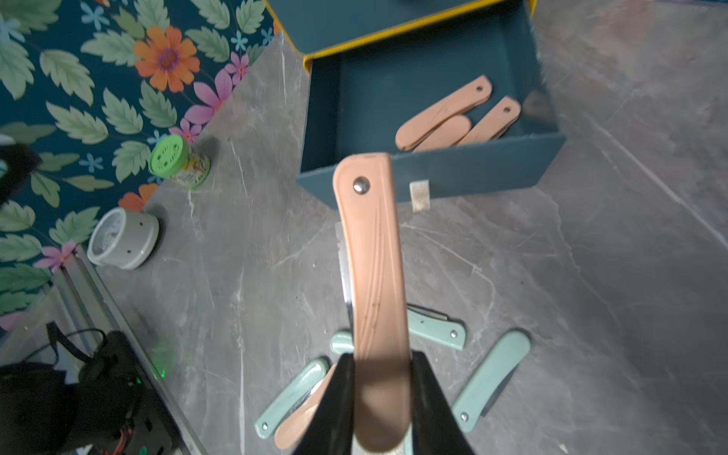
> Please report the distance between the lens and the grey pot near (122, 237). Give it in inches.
The camera is 14.7 inches from the grey pot near (122, 237).
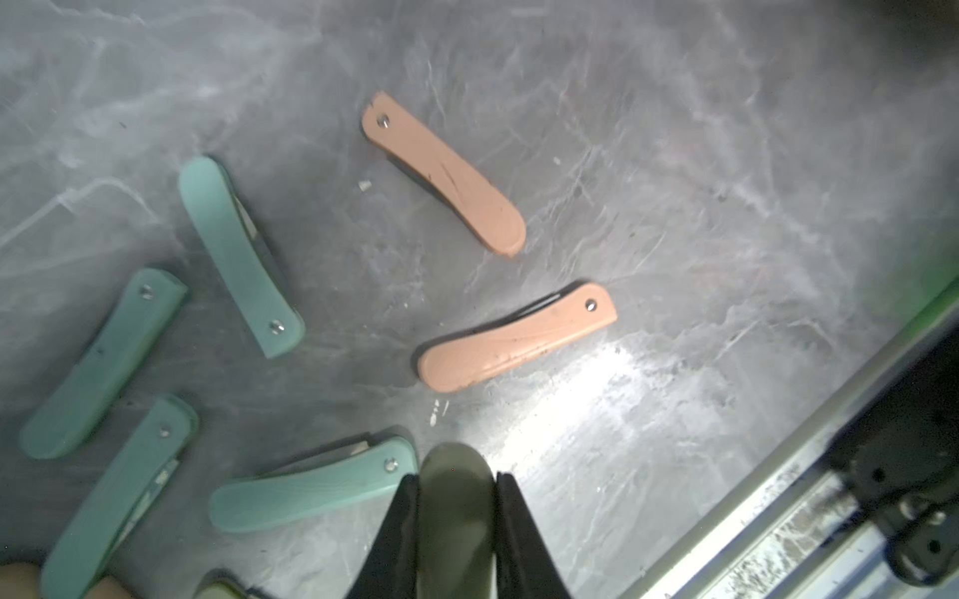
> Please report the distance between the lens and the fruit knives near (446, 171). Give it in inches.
The camera is 6.4 inches from the fruit knives near (446, 171).
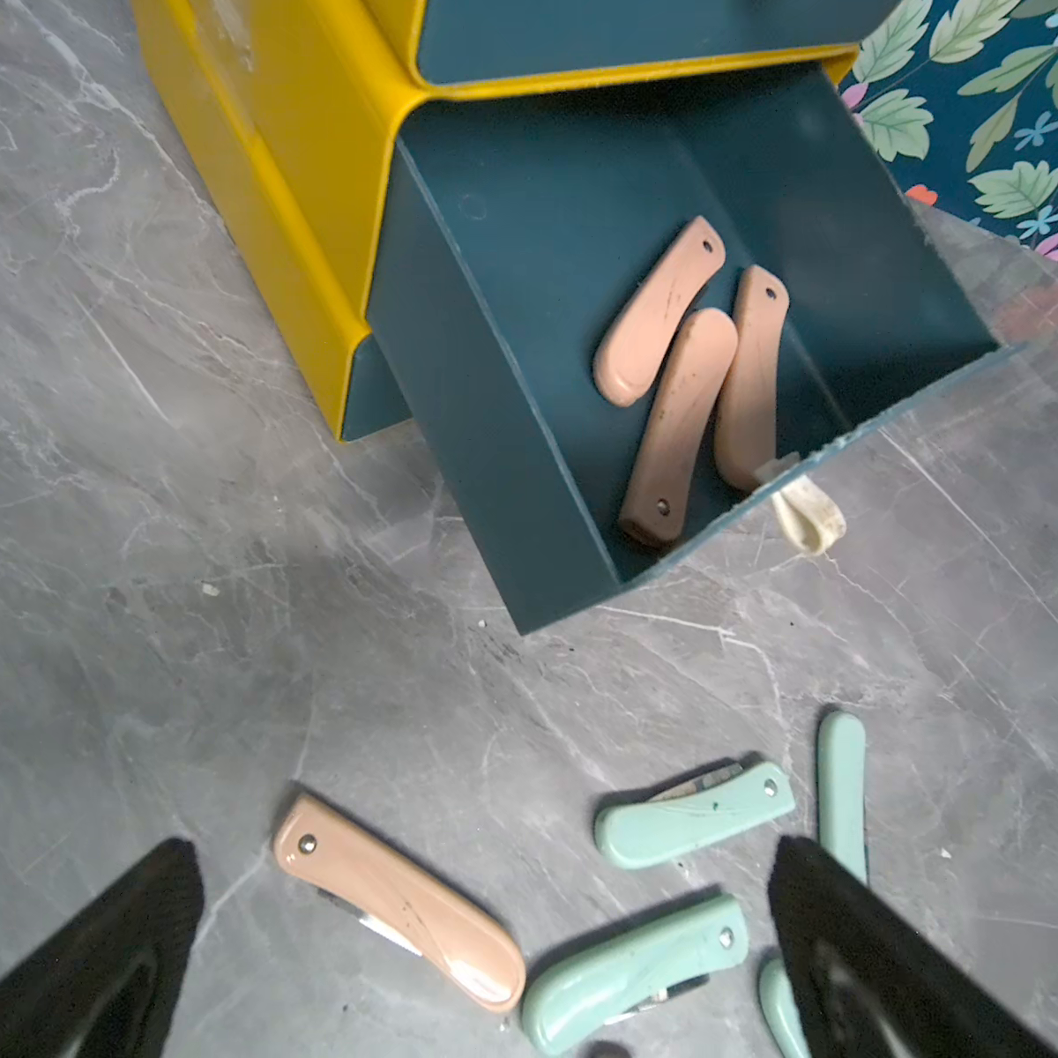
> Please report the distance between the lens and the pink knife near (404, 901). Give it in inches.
The camera is 8.0 inches from the pink knife near (404, 901).
